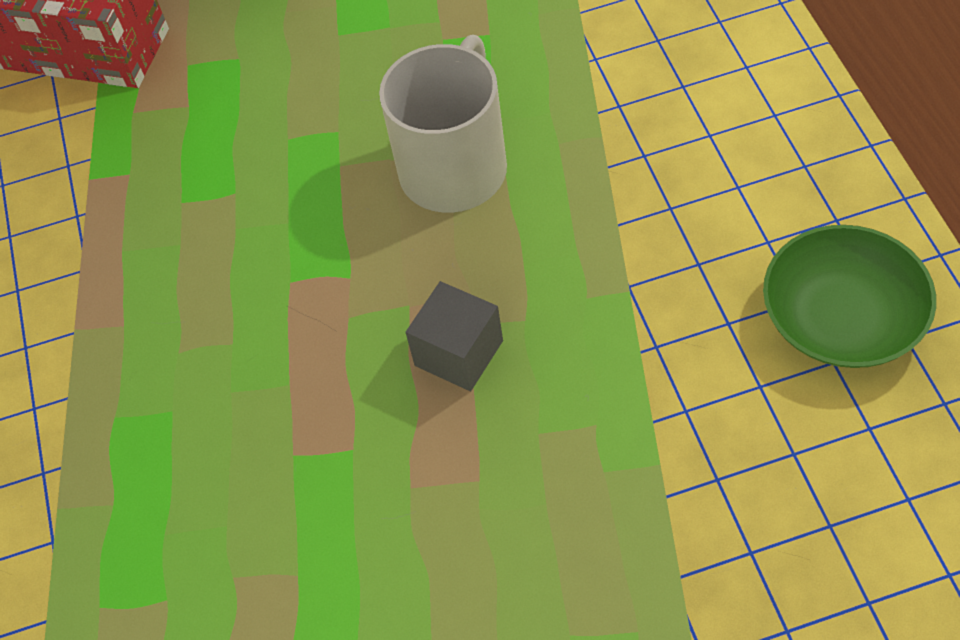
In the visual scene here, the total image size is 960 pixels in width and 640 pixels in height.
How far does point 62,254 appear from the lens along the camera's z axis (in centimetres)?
96.7

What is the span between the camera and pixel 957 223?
1713mm

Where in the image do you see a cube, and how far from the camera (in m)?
[455, 335], 0.844 m

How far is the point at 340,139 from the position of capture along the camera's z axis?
1.000 m

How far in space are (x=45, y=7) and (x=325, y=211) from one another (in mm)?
273

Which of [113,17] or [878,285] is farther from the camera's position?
[113,17]

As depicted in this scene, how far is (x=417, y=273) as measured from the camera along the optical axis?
92.7 centimetres

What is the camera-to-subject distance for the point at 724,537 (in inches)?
31.57

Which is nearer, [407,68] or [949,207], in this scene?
[407,68]

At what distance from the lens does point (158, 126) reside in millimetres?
1025

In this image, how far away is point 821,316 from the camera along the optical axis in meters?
0.873

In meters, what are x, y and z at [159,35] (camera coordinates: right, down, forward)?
(-0.263, -0.234, 1.067)

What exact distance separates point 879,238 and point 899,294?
4.0 centimetres

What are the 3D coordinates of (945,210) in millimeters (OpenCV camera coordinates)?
(619, -146, 1726)

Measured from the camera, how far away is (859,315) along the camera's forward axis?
2.858 feet

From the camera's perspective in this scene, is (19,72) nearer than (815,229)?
No

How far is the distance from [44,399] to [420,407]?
0.867 feet

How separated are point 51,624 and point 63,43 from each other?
463 millimetres
